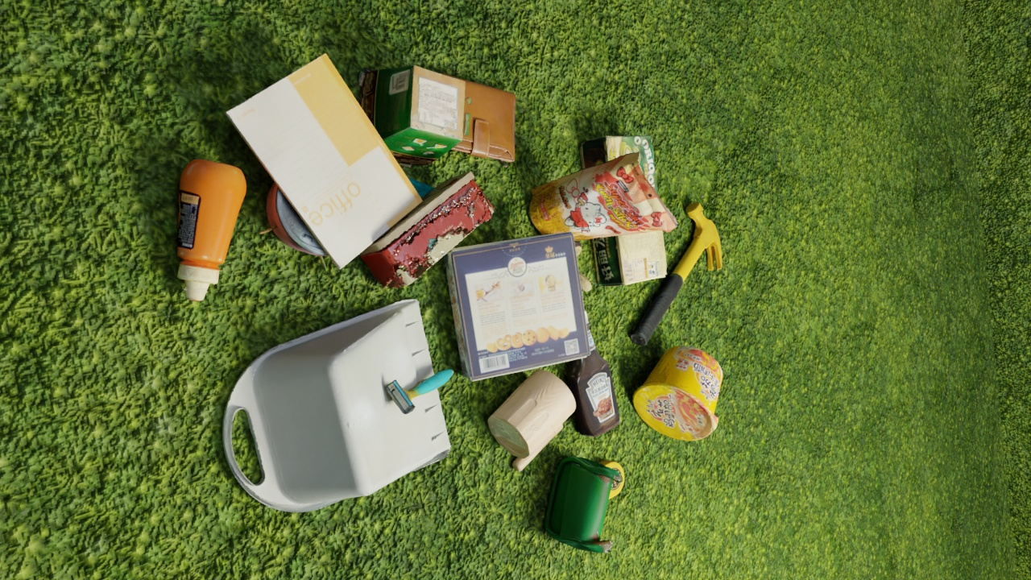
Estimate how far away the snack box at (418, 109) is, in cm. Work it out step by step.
Endpoints: (361, 103), (464, 103)
True span ≈ 13.1 cm
Span in pixels = 464 − 361 = 103 px
Focal length ≈ 740 px
Distance = focal length × true span ÷ span in pixels = 740 × 13.1 ÷ 103 = 94.1 cm
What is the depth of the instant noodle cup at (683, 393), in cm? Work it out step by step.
Endpoints: (677, 346), (678, 439)
True span ≈ 15.8 cm
Span in pixels = √((678 − 677)² + (439 − 346)²) = 93 px
Distance = focal length × true span ÷ span in pixels = 740 × 15.8 ÷ 93 = 125.7 cm
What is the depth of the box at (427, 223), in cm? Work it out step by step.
Endpoints: (374, 277), (480, 189)
True span ≈ 17.6 cm
Span in pixels = √((480 − 374)² + (277 − 189)²) = 138 px
Distance = focal length × true span ÷ span in pixels = 740 × 17.6 ÷ 138 = 94.4 cm
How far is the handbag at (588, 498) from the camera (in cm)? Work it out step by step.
Endpoints: (592, 460), (574, 547)
True span ≈ 13.2 cm
Span in pixels = √((592 − 574)² + (547 − 460)²) = 89 px
Distance = focal length × true span ÷ span in pixels = 740 × 13.2 ÷ 89 = 109.8 cm
